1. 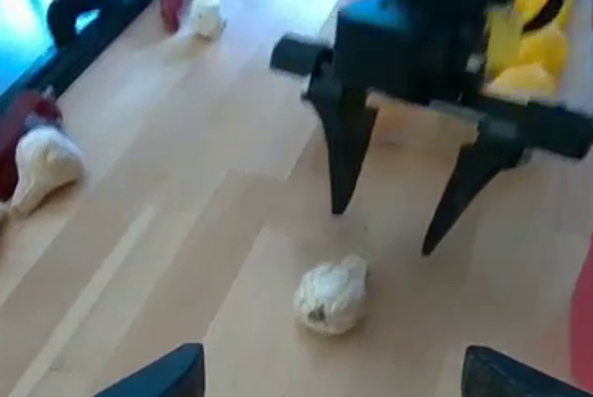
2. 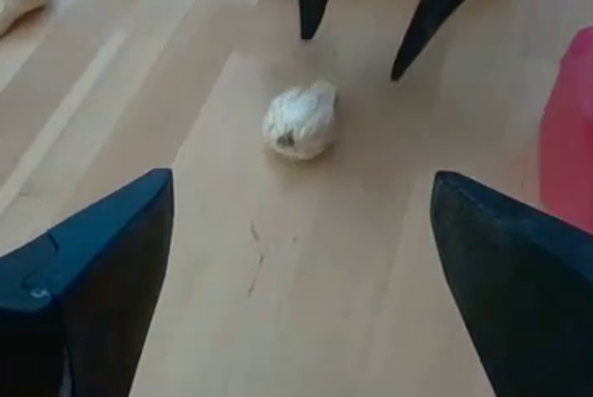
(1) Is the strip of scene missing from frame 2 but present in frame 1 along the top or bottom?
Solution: top
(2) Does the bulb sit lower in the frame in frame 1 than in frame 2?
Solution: yes
